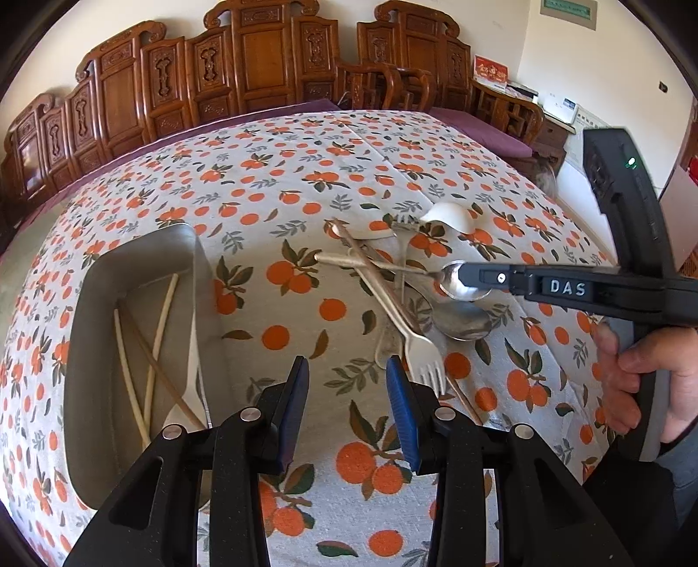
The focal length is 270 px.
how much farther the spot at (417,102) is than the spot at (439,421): 709 millimetres
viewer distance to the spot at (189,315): 196 millimetres
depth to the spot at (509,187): 377 millimetres
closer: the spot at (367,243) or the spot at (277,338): the spot at (277,338)
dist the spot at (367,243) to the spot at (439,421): 206 millimetres
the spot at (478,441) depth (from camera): 62 millimetres
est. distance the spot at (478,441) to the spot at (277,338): 159 millimetres
